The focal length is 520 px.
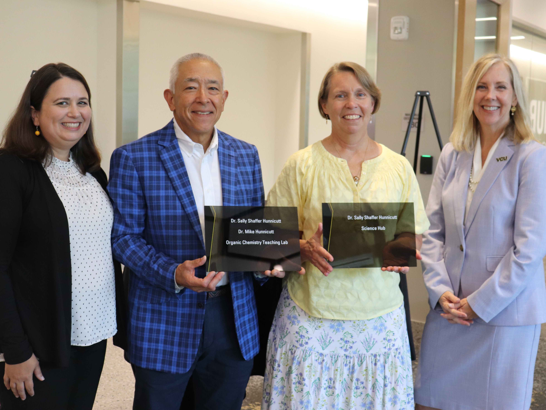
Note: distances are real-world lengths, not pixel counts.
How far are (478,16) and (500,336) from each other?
3024 mm

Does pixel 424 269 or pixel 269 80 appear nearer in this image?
pixel 424 269

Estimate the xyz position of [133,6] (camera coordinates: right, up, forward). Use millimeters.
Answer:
(-1384, 1963, 5191)

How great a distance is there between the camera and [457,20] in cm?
398

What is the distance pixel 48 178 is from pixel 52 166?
3.4 inches

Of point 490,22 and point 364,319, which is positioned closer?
point 364,319

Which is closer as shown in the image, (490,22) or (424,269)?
(424,269)

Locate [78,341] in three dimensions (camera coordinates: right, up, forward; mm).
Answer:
(-668, -469, 1803)

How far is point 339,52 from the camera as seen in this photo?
815 centimetres

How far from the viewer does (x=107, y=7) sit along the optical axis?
17.5 ft

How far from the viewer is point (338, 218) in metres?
1.84

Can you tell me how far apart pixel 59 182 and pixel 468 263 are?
160cm

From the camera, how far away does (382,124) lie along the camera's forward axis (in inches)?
172

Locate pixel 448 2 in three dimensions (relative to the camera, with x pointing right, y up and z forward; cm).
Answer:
(134, 155, 402)

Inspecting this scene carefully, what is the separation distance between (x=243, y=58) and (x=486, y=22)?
13.5 ft

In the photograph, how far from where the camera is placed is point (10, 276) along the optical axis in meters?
1.70

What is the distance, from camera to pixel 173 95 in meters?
1.96

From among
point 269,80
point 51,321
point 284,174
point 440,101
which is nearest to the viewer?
point 51,321

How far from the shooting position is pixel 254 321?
2.01 meters

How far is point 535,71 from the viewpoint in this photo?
18.0 feet

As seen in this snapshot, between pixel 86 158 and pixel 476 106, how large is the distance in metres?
1.59

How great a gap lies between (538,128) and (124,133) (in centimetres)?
429

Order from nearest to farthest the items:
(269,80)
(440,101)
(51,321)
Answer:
(51,321)
(440,101)
(269,80)
